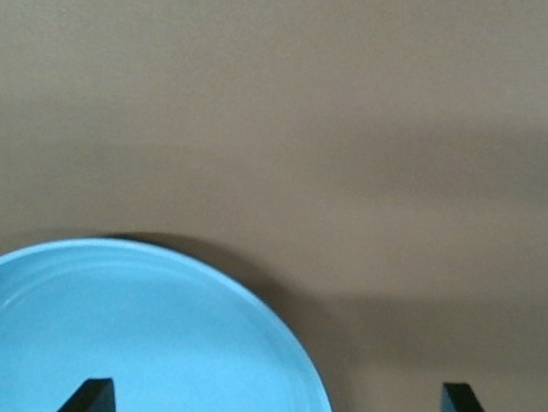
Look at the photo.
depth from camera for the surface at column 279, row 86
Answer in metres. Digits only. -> 0.231
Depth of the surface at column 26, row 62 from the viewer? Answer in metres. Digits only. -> 0.240
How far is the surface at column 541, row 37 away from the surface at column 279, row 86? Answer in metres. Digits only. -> 0.109
